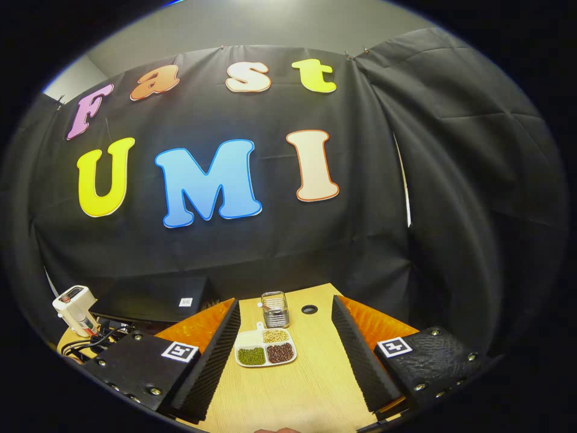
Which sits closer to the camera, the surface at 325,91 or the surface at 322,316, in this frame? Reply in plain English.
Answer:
That would be the surface at 322,316.
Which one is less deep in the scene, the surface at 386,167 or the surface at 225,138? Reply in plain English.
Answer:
The surface at 225,138, it seems.
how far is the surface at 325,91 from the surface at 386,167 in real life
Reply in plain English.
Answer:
Roughly 43.5 centimetres.
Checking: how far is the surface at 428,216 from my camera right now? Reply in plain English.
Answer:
Roughly 58.0 centimetres.
